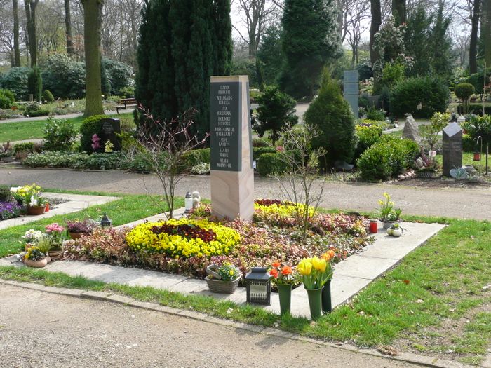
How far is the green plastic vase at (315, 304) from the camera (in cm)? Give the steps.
Edge pixels: (314, 289), (315, 320)
Actual span ≈ 31.4 cm
Span in pixels = √((315 - 314)² + (320 - 289)²) = 31 px
Focal length ≈ 620 px
Depth = focal length × actual span / span in pixels = 620 × 31.4 / 31 = 628.0 cm
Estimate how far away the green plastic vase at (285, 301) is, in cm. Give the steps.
Edge pixels: (284, 284), (284, 315)
Actual span ≈ 31.8 cm
Span in pixels = 315 - 284 = 31 px
Depth = focal length × actual span / span in pixels = 620 × 31.8 / 31 = 636.0 cm
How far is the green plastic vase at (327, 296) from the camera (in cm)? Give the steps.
Edge pixels: (326, 281), (327, 313)
Actual span ≈ 32.9 cm
Span in pixels = √((327 - 326)² + (313 - 281)²) = 32 px
Depth = focal length × actual span / span in pixels = 620 × 32.9 / 32 = 637.4 cm
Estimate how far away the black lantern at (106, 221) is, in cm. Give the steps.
Edge pixels: (104, 212), (104, 228)
Actual span ≈ 25.3 cm
Span in pixels = 228 - 212 = 16 px
Depth = focal length × actual span / span in pixels = 620 × 25.3 / 16 = 980.4 cm
